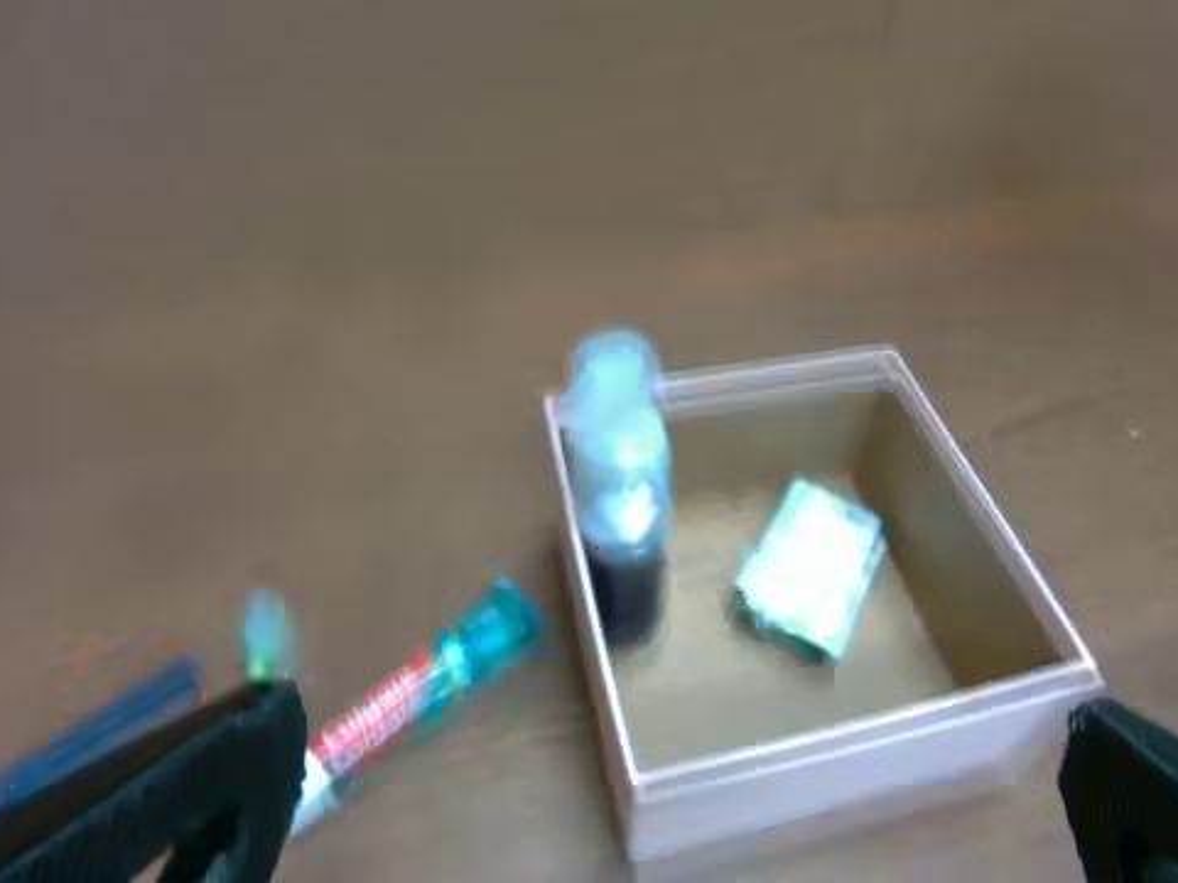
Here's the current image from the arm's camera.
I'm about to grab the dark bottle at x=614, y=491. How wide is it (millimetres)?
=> 40 millimetres
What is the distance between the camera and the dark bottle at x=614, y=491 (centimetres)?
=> 33.6 centimetres
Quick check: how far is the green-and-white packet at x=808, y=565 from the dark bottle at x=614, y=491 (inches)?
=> 5.2 inches
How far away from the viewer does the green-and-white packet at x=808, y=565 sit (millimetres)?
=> 415 millimetres
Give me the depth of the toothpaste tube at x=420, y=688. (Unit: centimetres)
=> 37.3 centimetres
